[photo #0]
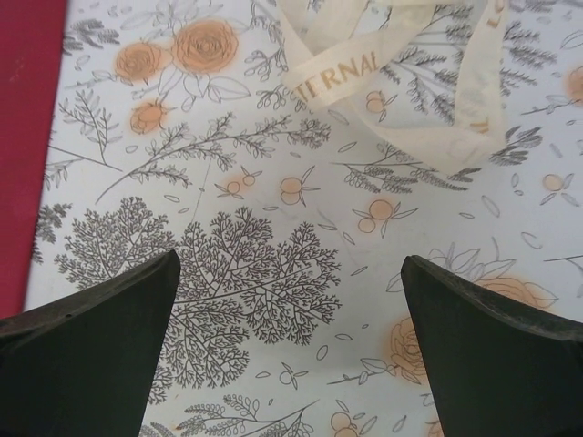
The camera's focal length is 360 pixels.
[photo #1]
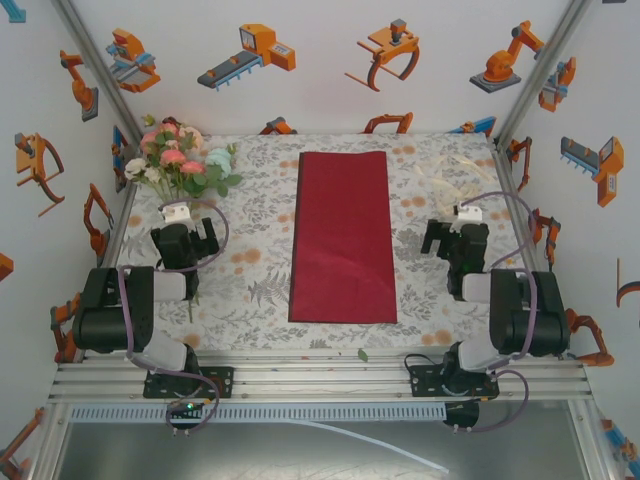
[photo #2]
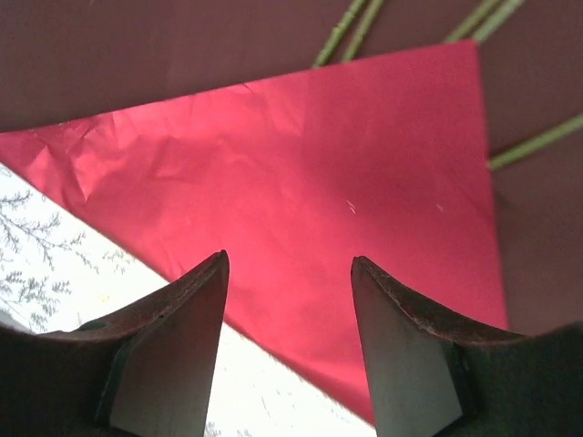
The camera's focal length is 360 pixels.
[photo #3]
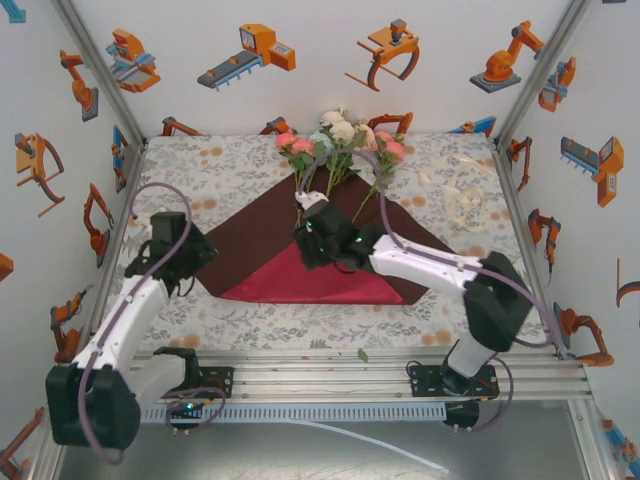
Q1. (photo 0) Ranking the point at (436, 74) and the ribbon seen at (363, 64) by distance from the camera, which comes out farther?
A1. The point at (436, 74)

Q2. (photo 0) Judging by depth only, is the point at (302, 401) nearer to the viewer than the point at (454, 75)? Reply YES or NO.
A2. YES

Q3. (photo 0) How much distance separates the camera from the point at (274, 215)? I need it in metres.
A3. 0.185 m

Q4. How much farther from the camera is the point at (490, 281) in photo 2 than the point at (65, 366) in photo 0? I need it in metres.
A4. 0.140 m

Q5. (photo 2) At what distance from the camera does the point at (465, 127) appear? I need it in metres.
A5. 0.197 m

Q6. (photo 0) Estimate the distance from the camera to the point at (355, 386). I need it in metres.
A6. 0.162 m

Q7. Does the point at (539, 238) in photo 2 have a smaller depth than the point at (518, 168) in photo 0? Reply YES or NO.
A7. NO

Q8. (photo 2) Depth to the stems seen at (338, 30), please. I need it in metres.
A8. 0.228 m

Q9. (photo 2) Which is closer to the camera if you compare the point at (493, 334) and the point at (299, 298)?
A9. The point at (493, 334)

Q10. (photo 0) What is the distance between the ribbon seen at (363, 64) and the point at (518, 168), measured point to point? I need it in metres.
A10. 0.098 m

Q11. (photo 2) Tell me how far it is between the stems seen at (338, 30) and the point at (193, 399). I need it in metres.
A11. 0.221 m

